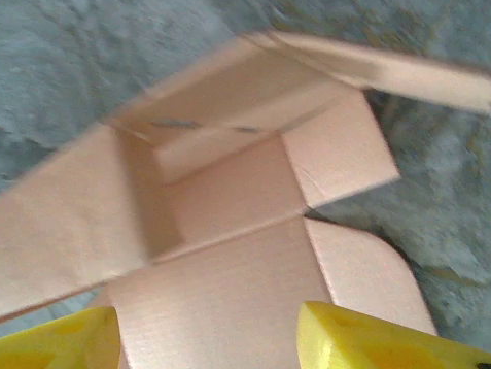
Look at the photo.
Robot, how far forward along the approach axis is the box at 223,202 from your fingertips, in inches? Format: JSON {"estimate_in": 4.3}
